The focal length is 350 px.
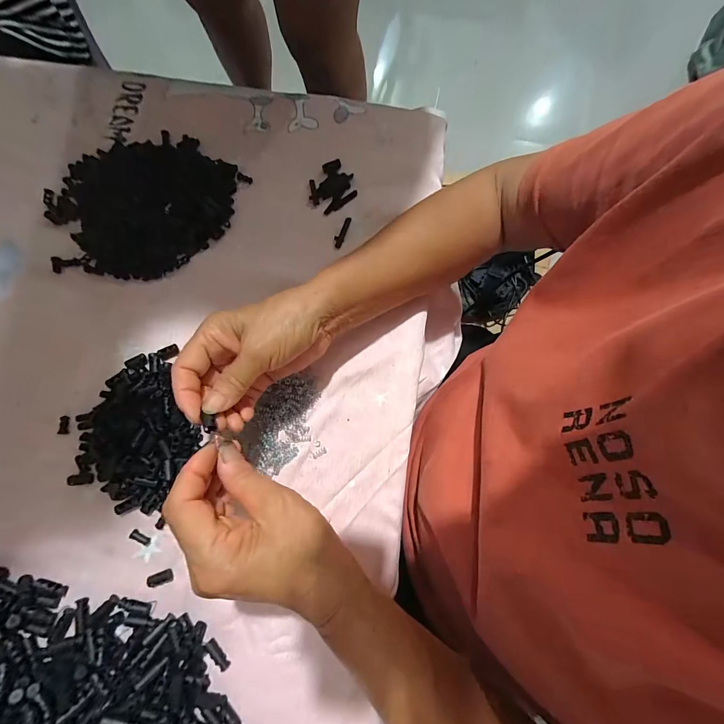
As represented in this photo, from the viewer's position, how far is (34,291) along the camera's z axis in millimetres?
348

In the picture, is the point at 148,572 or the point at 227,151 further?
the point at 227,151

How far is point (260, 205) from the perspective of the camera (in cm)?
38.4

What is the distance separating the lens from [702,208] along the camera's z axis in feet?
0.59

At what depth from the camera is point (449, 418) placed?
0.33m

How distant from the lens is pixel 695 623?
0.14 m

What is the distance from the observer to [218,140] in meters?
0.40

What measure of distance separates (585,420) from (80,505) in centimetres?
40.7

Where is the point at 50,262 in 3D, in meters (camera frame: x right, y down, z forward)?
(-0.321, -0.103, 0.357)

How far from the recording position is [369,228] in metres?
0.38

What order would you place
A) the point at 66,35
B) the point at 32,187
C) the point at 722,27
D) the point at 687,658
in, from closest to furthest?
the point at 687,658 < the point at 32,187 < the point at 66,35 < the point at 722,27

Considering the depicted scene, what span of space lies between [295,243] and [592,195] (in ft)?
0.87

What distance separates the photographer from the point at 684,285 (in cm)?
18.6

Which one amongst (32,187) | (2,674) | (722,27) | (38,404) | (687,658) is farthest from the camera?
(722,27)

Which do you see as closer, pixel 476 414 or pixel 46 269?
pixel 476 414

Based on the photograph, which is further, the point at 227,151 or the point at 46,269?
the point at 227,151

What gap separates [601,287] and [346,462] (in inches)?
9.70

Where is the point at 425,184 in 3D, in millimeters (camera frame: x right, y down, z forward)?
(71, -198, 388)

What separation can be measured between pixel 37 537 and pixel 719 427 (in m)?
0.48

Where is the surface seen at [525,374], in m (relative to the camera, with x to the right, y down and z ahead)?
(0.120, 0.010, 0.256)

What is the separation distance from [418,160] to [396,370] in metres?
0.24

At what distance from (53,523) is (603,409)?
439 millimetres

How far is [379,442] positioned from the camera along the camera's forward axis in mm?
332
